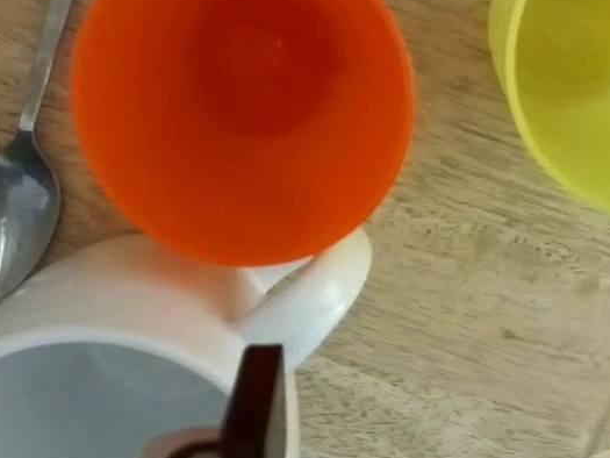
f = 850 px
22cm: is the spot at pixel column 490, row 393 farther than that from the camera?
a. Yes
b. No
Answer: a.
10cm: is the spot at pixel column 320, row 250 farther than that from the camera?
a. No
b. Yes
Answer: b.
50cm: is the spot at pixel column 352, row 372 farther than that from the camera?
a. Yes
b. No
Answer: b.
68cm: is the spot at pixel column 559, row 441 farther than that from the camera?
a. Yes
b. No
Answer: b.
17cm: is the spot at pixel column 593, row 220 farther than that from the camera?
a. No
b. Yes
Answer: b.
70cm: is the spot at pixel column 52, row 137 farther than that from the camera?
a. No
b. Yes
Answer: a.
